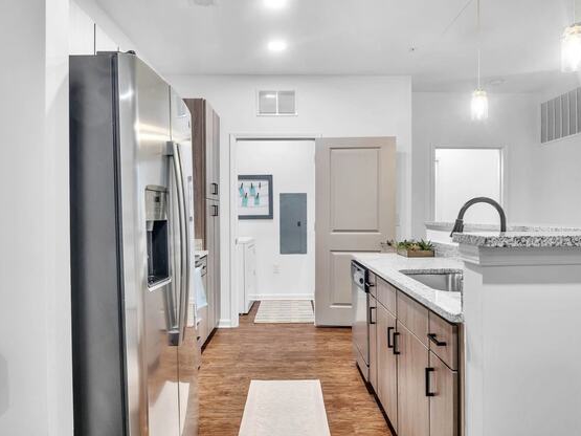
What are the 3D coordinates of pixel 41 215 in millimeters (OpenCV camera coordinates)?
(-786, -8, 1311)

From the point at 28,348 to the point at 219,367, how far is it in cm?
224

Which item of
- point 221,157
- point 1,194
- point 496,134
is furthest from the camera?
point 496,134

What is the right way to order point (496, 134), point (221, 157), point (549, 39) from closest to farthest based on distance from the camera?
point (549, 39), point (221, 157), point (496, 134)

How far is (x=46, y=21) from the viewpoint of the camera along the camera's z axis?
4.21 ft

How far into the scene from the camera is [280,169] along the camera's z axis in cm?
619

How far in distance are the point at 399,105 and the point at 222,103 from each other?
6.69ft

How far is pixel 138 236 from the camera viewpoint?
1508mm

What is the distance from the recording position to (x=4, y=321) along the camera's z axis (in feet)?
4.27

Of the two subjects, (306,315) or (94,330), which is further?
(306,315)

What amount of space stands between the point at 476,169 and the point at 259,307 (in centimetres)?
422

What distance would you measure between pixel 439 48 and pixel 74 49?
126 inches

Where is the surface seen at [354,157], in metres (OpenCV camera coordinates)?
(0.71, -0.67, 4.58)

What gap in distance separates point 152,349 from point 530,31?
395 cm

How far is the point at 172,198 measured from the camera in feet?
5.69

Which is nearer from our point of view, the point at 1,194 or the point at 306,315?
the point at 1,194

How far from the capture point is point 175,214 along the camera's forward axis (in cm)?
174

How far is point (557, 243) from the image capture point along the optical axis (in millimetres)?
1232

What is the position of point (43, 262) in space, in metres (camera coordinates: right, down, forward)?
(-0.78, 0.14, 1.31)

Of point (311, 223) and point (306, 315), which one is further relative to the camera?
point (311, 223)

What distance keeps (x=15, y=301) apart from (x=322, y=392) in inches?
83.7

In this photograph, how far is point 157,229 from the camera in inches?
68.4

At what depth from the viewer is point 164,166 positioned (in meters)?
1.70
